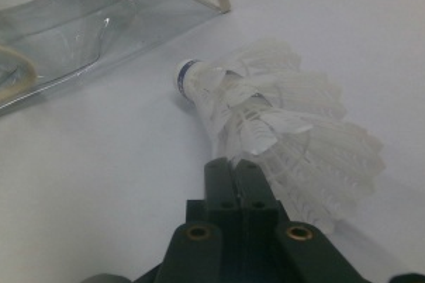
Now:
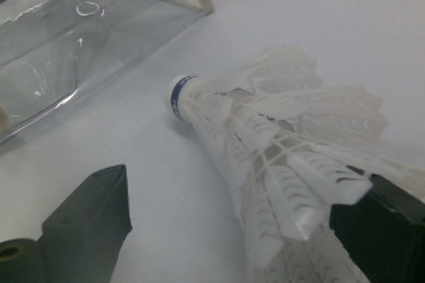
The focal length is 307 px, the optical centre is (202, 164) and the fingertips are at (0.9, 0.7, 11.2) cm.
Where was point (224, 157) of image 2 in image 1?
[213, 118]
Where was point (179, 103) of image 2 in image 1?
[184, 80]
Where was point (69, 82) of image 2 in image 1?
[92, 54]
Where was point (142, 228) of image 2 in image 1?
[136, 178]
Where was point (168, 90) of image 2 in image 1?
[176, 70]
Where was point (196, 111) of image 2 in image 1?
[196, 86]
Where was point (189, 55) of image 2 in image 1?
[201, 46]
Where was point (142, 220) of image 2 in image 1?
[137, 171]
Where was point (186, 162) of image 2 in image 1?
[182, 132]
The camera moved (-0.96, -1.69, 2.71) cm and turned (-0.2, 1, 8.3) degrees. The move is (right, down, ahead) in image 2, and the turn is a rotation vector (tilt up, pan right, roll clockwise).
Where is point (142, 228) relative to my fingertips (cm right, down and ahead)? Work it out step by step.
Match in image 1: (136, 178)
Lens distortion: small
Without the rotation = (136, 178) rotated by (0.2, -1, -8.3) degrees = (133, 187)
Parallax in y = 187 - 228 = -41 px
Pixels from centre = 187 - 164 = 23 px
Depth = (focal length * move down - pixels from centre * move ahead) / parallax = (307 * (-1.69) - 23 * 2.71) / (-41) = (-518.83 - 62.33) / (-41) = -581.16 / (-41) = 14.2 cm
Right of the camera = (x - centre x) * depth / focal length = (142 - 202) * 14.2 / 307 = -2.8 cm
Down from the camera = (y - centre y) * depth / focal length = (228 - 164) * 14.2 / 307 = 3.0 cm
From the fingertips = (right, down, depth) - fingertips = (-2.8, 3.0, 14.2) - (0.9, 0.7, 11.2) = (-3.7, 2.3, 3.0) cm
Would the fingertips close on that exact spot? no
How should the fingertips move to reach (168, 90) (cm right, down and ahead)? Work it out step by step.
Match in image 1: (176, 70)
Lens distortion: small
Without the rotation = (176, 70) rotated by (0.2, -1, -8.3) degrees = (157, 74)
Parallax in y = 74 - 90 = -16 px
Pixels from centre = 74 - 164 = -90 px
Depth = (focal length * move down - pixels from centre * move ahead) / parallax = (307 * (-1.69) - (-90) * 2.71) / (-16) = (-518.83 - (-243.9)) / (-16) = -274.93 / (-16) = 17.2 cm
Right of the camera = (x - centre x) * depth / focal length = (168 - 202) * 17.2 / 307 = -1.9 cm
Down from the camera = (y - centre y) * depth / focal length = (90 - 164) * 17.2 / 307 = -4.1 cm
From the fingertips = (right, down, depth) - fingertips = (-1.9, -4.1, 17.2) - (0.9, 0.7, 11.2) = (-2.8, -4.8, 6.0) cm
Would the fingertips close on that exact spot? no
